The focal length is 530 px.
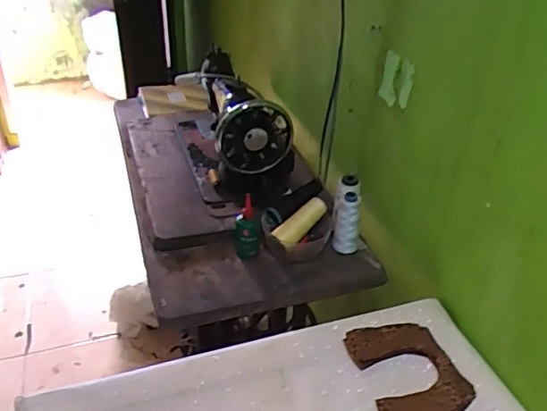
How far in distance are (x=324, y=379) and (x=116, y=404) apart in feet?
0.886

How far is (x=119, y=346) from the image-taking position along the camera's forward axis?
1659mm

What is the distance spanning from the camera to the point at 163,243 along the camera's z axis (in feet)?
3.070

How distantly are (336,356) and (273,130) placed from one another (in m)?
0.417

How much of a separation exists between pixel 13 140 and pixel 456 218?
7.668ft

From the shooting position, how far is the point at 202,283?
2.870 ft

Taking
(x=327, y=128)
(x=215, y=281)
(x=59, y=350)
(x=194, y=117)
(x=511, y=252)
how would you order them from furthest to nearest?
(x=59, y=350), (x=194, y=117), (x=327, y=128), (x=215, y=281), (x=511, y=252)

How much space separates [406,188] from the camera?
900 millimetres

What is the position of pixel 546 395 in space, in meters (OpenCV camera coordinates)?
(0.336, 0.234, 0.649)

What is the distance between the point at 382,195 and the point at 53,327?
1302 mm

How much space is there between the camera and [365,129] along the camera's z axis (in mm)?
1010

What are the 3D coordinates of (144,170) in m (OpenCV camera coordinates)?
(-0.273, -0.075, 1.116)

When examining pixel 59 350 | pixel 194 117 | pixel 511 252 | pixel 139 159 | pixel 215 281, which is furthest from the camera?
pixel 59 350

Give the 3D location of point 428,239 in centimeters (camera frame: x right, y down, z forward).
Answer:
(25.2, 5.4, 85.8)

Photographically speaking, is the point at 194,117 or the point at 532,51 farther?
the point at 194,117

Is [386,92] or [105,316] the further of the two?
[105,316]

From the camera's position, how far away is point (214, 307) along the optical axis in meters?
0.831

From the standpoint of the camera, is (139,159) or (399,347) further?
(139,159)

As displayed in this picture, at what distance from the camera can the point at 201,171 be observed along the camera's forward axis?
109.7 centimetres

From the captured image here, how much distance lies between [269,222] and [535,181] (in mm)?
446

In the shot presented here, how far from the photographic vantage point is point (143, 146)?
118.5 cm

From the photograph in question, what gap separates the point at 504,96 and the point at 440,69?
0.490ft

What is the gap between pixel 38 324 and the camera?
1787 millimetres
